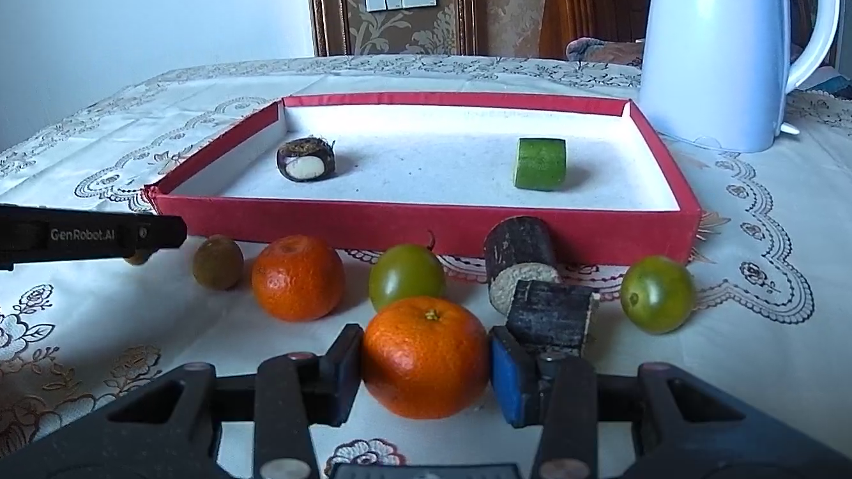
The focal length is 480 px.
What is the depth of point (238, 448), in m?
0.14
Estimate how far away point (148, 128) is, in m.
0.52
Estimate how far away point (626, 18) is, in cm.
122.7
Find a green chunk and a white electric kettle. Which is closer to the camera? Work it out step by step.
Green chunk: pixel (540, 167), depth ≈ 28.6 cm
White electric kettle: pixel (718, 72), depth ≈ 34.7 cm
Compare the depths: 28.6 < 34.7
Closer to the camera: green chunk
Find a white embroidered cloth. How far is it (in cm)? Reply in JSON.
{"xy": [821, 268], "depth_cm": 20.8}
